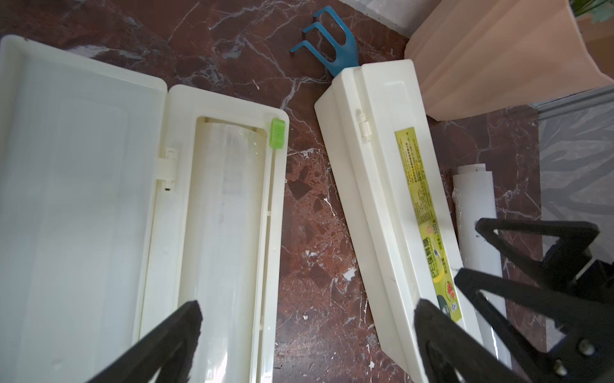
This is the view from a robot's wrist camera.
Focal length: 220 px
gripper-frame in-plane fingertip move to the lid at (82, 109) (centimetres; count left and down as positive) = 13.4, -7.0
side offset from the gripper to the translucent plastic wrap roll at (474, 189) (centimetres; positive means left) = -27.6
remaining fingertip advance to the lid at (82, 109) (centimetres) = 7.3
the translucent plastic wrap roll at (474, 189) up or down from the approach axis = down
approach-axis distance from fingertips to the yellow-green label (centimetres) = 11.1
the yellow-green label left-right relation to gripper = right
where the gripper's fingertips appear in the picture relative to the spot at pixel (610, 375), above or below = above
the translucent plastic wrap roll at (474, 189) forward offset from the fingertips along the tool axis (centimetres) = 25.3
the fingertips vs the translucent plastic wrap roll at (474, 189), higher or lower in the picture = lower
